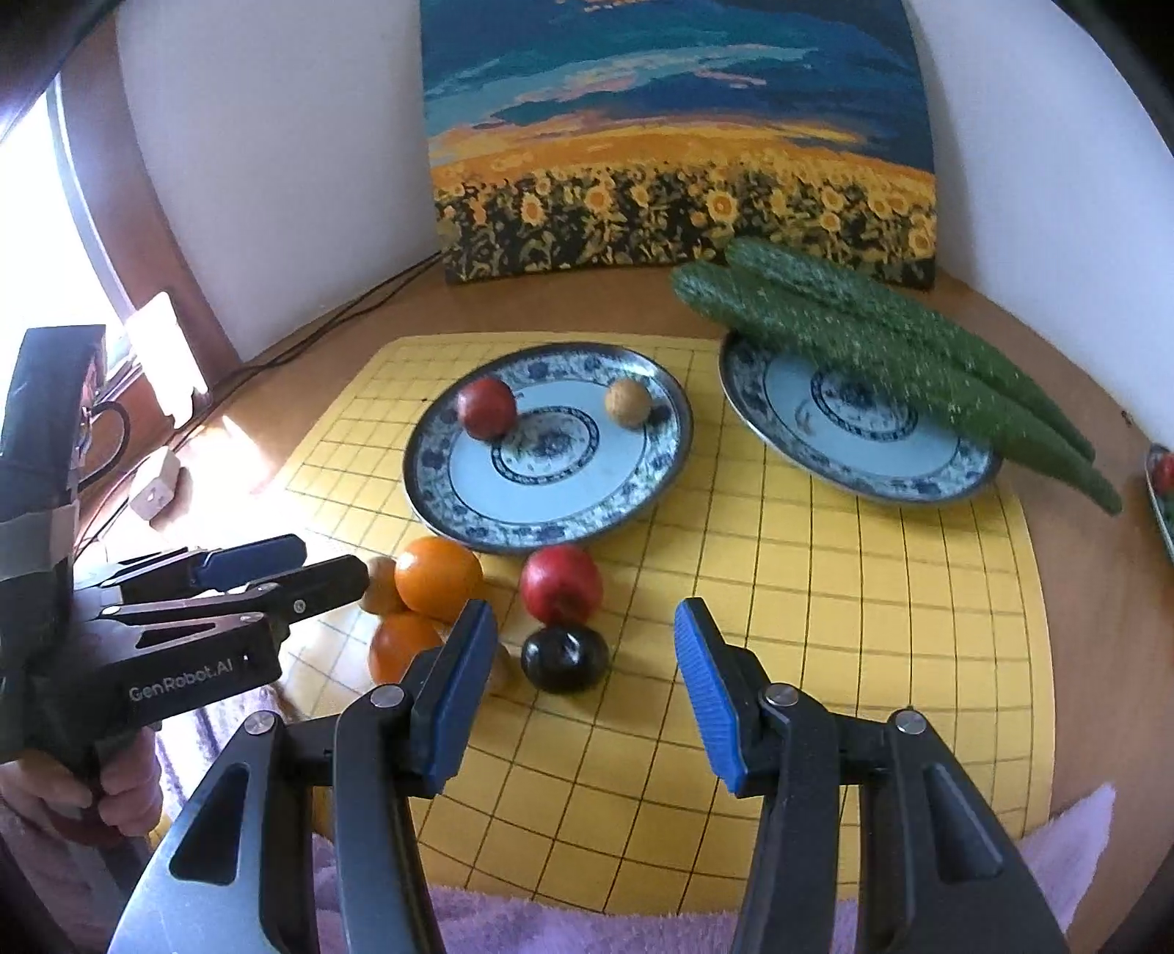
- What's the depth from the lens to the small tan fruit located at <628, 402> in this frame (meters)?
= 0.217
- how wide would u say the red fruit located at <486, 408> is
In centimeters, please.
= 3.1
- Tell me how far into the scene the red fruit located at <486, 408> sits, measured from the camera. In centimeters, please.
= 22.3
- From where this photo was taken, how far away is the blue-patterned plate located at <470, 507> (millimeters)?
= 210
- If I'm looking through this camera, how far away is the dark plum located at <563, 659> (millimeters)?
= 136
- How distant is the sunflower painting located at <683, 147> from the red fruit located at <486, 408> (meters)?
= 0.302
